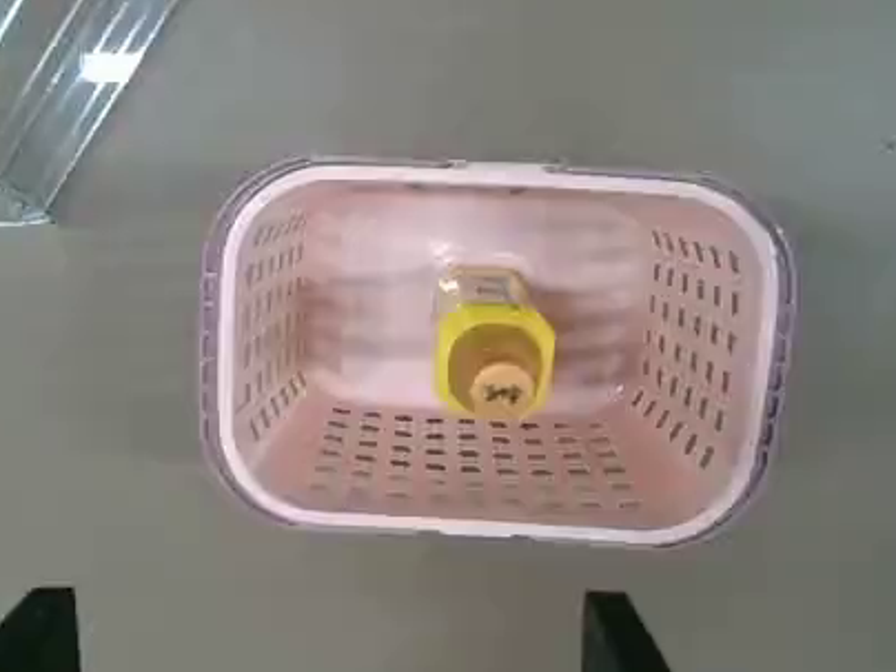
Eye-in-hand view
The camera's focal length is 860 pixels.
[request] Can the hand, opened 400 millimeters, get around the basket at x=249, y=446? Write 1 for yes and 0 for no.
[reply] 1
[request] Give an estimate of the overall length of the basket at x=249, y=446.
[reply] 300 millimeters
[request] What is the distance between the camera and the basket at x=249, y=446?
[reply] 473 millimeters
